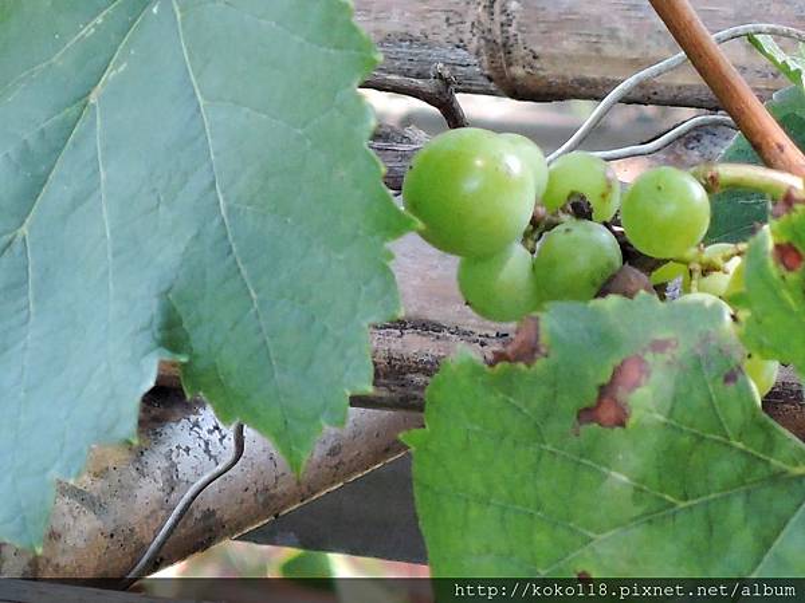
Q: Tell me the depth offset from the green grape at (470, 192) to the metal wire at (185, 507). Reply in plain English.
A: The metal wire at (185, 507) sits 11.1 cm further back.
Q: Judging from the image, how far is the metal wire at (185, 507) from the grape cluster at (564, 237)? Reply in plain English.
A: 13.3 cm or so.
Q: Is it more than 32 cm from the camera to the grape cluster? True or false?
A: false
Q: At what distance from the camera does point (18, 351) appear? Reply in plain English.
A: The camera is 22.3 cm from point (18, 351).
Q: What's the distance to point (640, 339) from the camera position? Reply in plain English.
A: 19.4 cm.
Q: Distance of point (486, 217) from the lens? Reply in plain English.
A: Roughly 20.9 cm.
Q: Point (18, 351) and the green grape at (470, 192): distance? Reply in plain English.
A: The distance is about 6.6 cm.
Q: Depth estimate for point (128, 334), please. Reply in plain English.
A: Somewhere near 21.9 cm.
